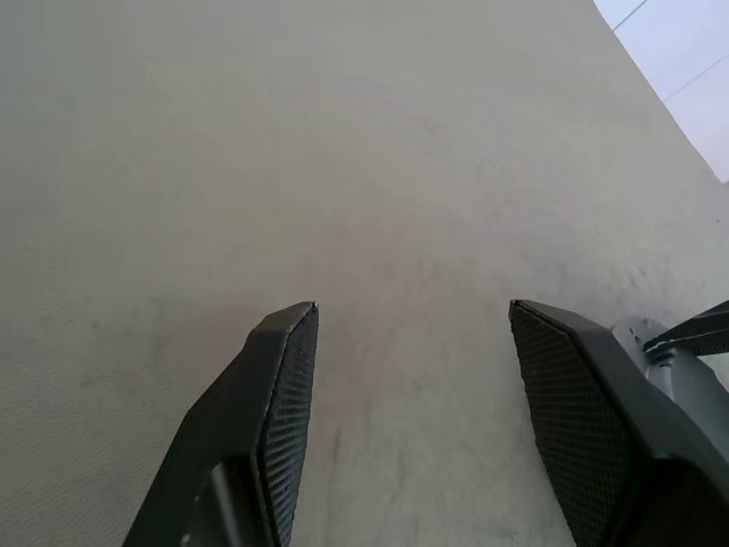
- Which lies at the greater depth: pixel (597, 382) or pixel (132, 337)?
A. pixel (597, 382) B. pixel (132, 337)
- B
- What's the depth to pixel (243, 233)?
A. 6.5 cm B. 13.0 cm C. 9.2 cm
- B
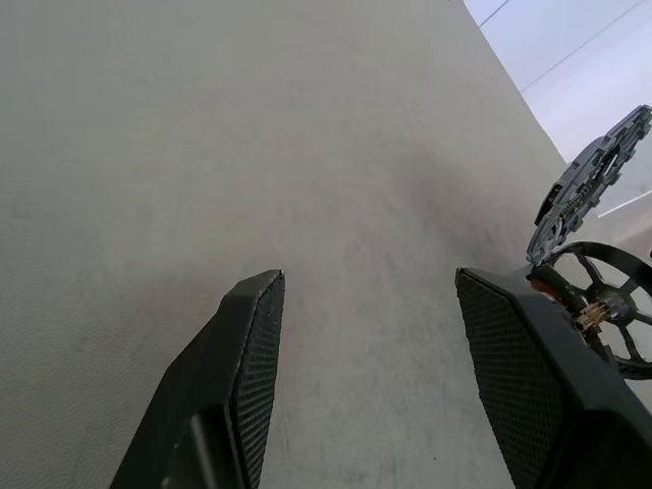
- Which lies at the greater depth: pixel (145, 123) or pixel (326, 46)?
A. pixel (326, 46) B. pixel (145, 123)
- A
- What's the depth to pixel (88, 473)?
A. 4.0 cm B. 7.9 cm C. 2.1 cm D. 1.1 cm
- B
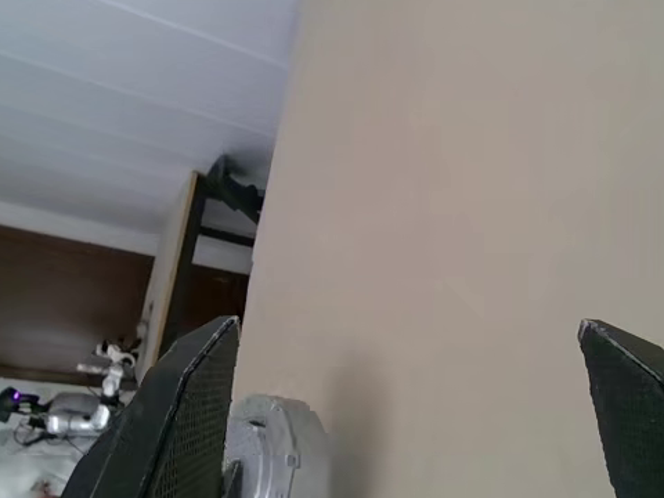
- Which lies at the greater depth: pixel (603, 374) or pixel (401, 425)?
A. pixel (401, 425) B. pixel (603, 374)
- A
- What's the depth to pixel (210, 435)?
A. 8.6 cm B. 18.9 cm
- A
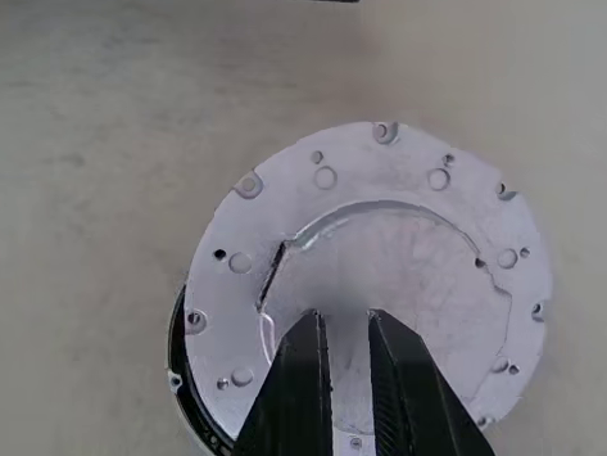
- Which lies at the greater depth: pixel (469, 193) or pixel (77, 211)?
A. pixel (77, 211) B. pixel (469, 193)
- A
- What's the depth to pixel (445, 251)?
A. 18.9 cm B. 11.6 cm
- B
